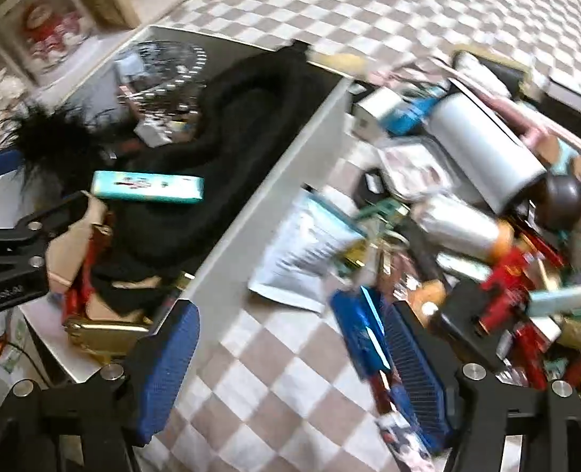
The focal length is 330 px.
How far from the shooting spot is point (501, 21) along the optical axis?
41.0cm

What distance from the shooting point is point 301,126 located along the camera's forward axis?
0.234m

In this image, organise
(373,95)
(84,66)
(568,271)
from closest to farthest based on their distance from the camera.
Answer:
(568,271) < (373,95) < (84,66)

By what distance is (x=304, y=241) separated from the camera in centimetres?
26.3

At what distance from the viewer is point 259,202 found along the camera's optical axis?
0.675ft

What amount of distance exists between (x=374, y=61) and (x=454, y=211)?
26.2 cm

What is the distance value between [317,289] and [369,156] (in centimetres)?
15.8

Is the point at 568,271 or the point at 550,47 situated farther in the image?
the point at 550,47

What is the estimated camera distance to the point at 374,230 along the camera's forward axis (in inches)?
10.55

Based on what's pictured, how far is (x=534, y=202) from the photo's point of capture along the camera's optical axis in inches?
10.37

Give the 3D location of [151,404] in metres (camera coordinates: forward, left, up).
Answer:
(0.068, 0.033, -0.041)

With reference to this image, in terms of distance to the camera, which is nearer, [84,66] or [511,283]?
[511,283]

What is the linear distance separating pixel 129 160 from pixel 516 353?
1.199ft

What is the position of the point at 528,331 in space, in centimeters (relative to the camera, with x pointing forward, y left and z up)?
(21.4, -19.6, -8.2)

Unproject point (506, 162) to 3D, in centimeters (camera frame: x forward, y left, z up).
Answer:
(23.1, -18.2, 6.0)

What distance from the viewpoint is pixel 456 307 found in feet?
0.759

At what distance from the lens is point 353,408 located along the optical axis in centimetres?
24.1

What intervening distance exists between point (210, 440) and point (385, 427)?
0.145 m

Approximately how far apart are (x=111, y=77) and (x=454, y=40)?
1.591 ft

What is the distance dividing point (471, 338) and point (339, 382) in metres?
0.112

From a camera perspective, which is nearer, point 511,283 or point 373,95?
point 511,283

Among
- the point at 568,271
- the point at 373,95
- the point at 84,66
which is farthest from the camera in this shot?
the point at 84,66

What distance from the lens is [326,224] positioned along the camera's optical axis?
0.266 meters
